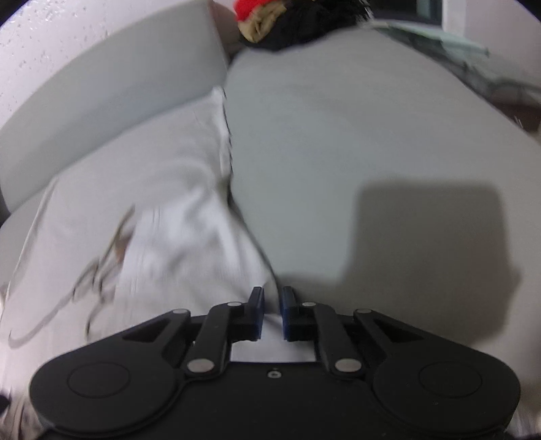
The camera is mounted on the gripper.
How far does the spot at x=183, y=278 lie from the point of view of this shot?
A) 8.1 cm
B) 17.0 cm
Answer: B)
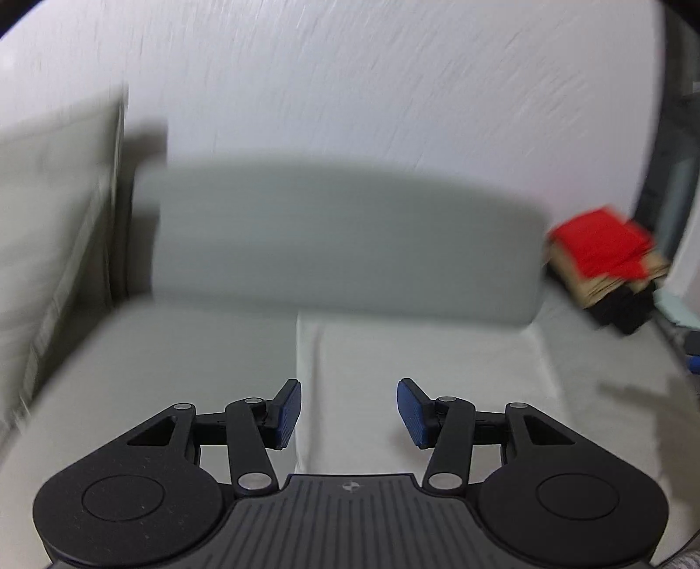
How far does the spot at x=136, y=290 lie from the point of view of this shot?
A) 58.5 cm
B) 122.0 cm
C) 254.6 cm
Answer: A)
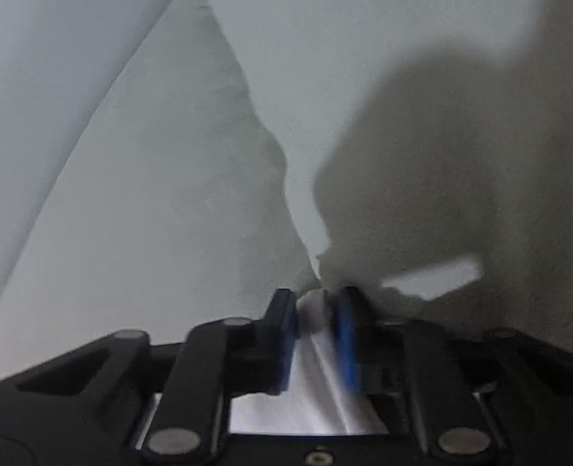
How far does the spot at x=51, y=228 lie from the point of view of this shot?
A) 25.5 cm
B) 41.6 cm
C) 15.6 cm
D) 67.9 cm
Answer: B)
